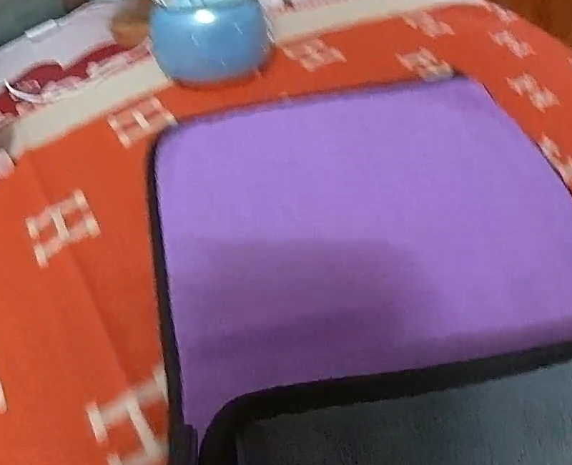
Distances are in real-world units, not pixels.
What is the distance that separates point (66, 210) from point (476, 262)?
0.257 metres

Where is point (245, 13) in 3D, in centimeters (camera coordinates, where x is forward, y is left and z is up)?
(32.2, 2.4, 17.7)

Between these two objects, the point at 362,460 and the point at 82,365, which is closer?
the point at 362,460

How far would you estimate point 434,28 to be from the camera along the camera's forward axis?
45.4 cm

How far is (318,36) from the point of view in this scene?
1.383ft

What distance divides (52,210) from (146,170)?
0.070 m

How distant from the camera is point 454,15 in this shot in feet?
1.606

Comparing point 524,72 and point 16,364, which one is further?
point 524,72

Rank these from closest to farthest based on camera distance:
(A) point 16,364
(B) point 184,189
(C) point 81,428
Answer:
(C) point 81,428 → (A) point 16,364 → (B) point 184,189

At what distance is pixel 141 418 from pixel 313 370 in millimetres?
83

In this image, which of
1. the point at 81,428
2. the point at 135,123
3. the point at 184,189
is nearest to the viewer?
the point at 81,428

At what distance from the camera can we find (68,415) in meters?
0.178

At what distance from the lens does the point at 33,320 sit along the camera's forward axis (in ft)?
0.700

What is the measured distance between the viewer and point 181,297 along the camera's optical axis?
218 millimetres

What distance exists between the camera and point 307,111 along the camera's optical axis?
0.320m

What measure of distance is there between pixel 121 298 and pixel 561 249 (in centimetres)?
27.0

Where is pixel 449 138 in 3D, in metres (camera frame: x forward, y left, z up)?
(0.304, -0.120, 0.072)

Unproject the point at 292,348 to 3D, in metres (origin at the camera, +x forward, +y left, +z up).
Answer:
(0.201, -0.004, -0.053)

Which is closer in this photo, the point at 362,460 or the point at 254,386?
the point at 362,460

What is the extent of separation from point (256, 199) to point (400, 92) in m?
0.167

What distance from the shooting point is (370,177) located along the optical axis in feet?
0.901

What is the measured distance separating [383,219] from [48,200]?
22.1 cm

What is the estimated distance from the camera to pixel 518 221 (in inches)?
10.12
